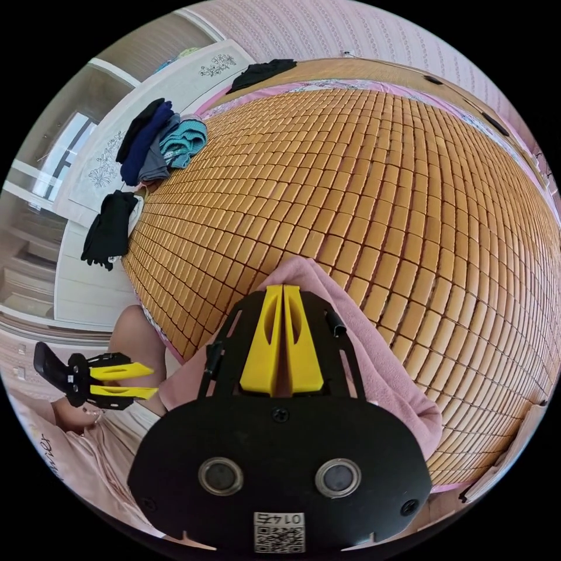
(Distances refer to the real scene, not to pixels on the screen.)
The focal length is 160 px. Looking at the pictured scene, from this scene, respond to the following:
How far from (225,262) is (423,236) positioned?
0.335 m

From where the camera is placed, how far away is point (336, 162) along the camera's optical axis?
0.855ft

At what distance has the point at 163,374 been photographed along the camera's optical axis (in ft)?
1.396

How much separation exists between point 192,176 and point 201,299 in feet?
1.474

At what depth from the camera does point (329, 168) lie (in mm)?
263

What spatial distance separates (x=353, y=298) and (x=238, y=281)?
18.9 centimetres

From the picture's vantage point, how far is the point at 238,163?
0.359 metres

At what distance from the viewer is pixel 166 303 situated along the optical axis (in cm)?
35.1

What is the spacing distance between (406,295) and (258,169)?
0.388 m

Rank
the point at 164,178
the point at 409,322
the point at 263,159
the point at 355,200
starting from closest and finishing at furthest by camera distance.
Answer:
the point at 409,322
the point at 355,200
the point at 263,159
the point at 164,178

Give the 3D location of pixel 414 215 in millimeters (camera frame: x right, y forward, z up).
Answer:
(207, 189, 109)

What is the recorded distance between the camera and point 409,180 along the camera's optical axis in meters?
0.199

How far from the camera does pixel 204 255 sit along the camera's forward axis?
32.4 cm

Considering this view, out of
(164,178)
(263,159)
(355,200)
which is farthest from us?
(164,178)

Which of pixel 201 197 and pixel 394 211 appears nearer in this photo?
pixel 394 211

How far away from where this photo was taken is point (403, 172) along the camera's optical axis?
205 mm

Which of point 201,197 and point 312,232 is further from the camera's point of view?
point 201,197

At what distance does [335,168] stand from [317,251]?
18.6 centimetres

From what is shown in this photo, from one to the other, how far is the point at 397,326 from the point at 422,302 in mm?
47

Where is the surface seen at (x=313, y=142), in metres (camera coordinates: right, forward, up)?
(0.075, 0.289, 0.331)

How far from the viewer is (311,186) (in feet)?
0.887

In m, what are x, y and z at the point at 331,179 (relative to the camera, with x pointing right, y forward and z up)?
(0.094, 0.258, 0.198)
